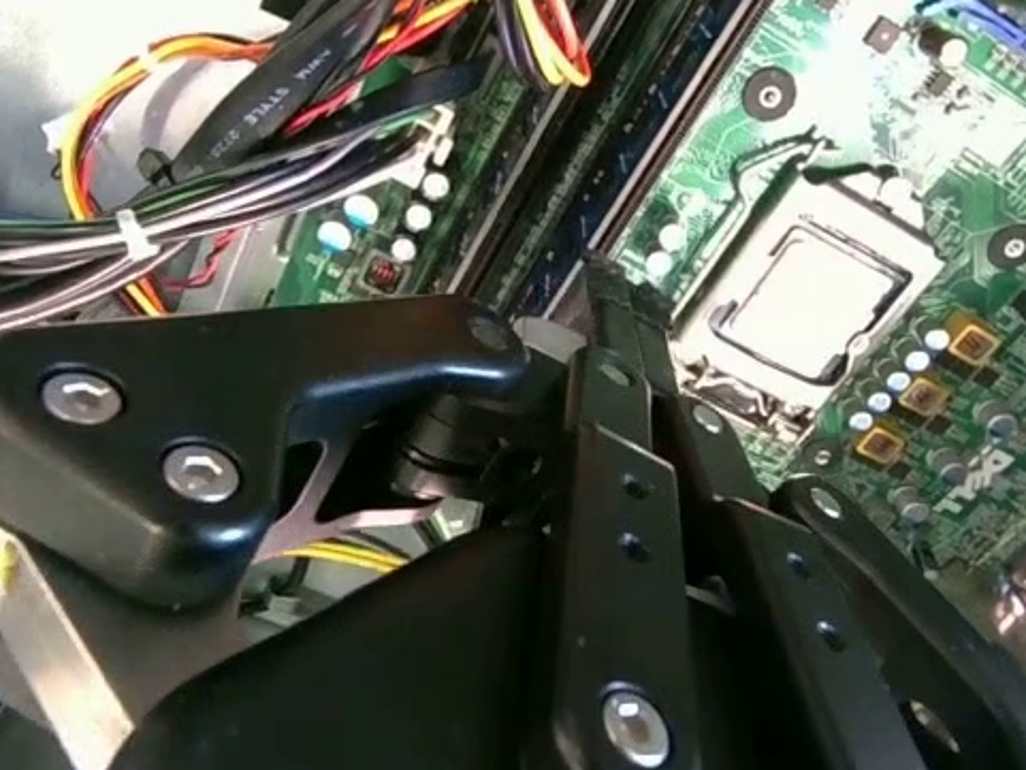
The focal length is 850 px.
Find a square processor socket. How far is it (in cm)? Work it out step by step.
Position in the image: (826, 274)
Edges: (721, 386), (881, 206)
Span in the image = sqrt((881 - 721)^2 + (386 - 206)^2) = 241 px
True span ≈ 5.9 cm
Distance from the camera = focal length * true span / span in the image = 850 * 5.9 / 241 = 20.8 cm
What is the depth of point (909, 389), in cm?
22.0
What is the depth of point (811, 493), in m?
0.119
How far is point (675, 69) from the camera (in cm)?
17.6
